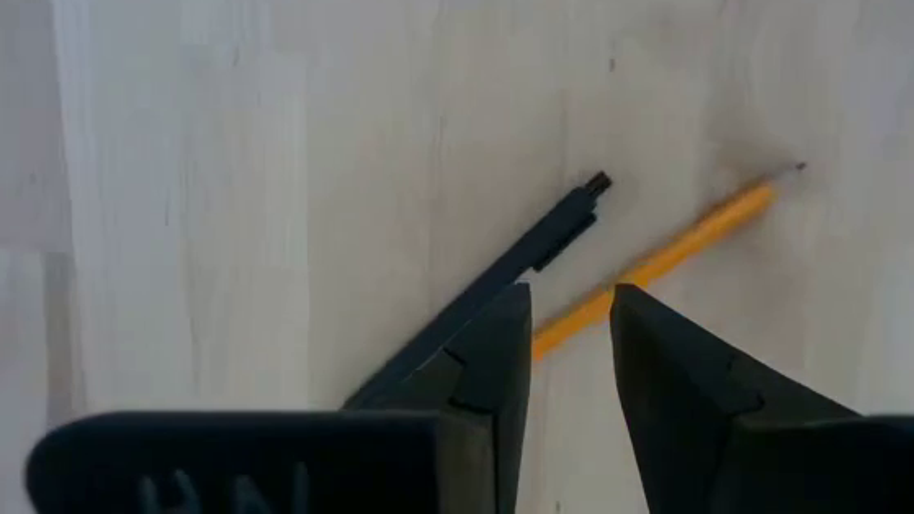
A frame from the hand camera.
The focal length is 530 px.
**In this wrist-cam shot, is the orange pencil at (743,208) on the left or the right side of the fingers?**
Right.

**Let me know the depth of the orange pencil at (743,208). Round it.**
~18 cm.

